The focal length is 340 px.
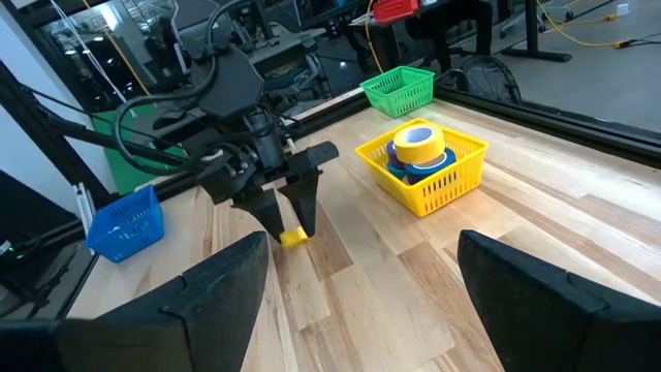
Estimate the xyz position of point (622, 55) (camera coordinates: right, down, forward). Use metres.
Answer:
(2.092, -0.956, 2.420)

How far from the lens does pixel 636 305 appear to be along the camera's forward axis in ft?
0.20

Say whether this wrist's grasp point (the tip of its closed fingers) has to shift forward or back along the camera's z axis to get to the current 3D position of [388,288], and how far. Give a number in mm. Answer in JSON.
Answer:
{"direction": "forward", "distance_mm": 222}

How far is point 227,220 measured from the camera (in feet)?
1.85

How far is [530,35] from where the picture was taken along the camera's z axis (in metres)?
2.91

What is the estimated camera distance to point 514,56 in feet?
10.25

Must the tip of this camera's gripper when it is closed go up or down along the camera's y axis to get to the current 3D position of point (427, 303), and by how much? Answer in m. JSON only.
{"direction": "down", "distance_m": 0.087}

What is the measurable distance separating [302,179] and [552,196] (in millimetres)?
271

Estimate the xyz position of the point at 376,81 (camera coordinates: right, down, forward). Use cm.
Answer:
(9.4, -24.3, 77.3)

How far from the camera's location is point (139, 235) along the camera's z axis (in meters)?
0.57

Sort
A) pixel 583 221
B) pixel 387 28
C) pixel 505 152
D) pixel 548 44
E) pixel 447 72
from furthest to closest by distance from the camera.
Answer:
pixel 548 44, pixel 387 28, pixel 447 72, pixel 505 152, pixel 583 221

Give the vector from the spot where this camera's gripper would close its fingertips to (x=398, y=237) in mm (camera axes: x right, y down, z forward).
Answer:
(62, 40, 279)

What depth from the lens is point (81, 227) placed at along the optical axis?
70.5cm

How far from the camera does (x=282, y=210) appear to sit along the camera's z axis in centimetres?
53.0

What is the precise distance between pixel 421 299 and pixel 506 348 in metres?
0.24

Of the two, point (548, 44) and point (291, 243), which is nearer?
point (291, 243)

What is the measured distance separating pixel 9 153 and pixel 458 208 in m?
3.04

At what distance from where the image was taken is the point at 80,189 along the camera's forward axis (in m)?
0.66

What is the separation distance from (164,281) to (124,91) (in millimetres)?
3529

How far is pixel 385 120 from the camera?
69.3cm

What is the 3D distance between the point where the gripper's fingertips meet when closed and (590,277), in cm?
26.0

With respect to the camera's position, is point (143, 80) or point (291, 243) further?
point (143, 80)

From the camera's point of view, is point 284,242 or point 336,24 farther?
point 336,24

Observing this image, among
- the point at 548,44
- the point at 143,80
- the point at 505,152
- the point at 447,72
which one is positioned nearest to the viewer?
the point at 505,152

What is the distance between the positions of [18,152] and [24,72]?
70.5cm

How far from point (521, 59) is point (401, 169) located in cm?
325.8

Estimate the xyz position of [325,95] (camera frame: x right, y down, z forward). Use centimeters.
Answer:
(-10.4, -97.0, 358.1)
